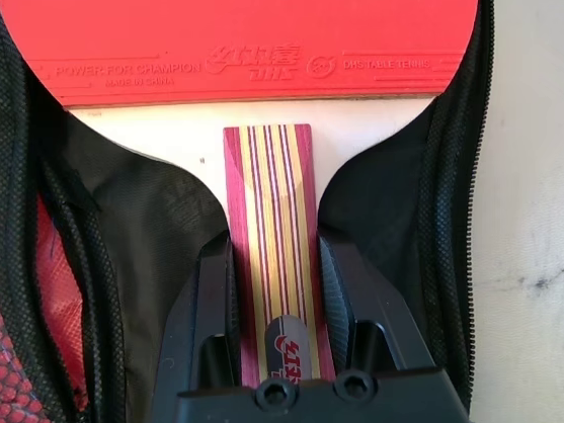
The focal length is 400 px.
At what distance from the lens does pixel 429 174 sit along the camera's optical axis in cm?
13.7

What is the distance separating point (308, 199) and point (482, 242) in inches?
2.78

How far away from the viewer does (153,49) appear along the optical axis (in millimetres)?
109

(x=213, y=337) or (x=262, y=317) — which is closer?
(x=213, y=337)

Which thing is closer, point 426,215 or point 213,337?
point 213,337

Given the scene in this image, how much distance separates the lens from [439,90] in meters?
0.12

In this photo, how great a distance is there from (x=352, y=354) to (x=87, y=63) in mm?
101

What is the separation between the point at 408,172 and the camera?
0.14 meters

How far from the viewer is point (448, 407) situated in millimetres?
61

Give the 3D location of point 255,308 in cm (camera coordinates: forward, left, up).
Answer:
(11.2, 0.7, -2.7)

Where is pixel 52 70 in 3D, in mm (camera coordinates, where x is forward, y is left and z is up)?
(106, 62, 38)

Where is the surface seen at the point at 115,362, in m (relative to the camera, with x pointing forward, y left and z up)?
(0.119, 0.051, -0.046)

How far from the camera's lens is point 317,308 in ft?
0.37

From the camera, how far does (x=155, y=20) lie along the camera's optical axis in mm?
109

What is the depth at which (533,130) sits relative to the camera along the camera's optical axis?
14.5cm

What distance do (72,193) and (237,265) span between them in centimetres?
5.7

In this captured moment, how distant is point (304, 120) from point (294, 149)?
0.41 inches

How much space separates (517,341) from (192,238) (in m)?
0.12

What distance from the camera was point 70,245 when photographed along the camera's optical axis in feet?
0.39

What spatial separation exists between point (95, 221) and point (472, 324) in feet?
0.42

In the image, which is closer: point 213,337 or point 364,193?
point 213,337
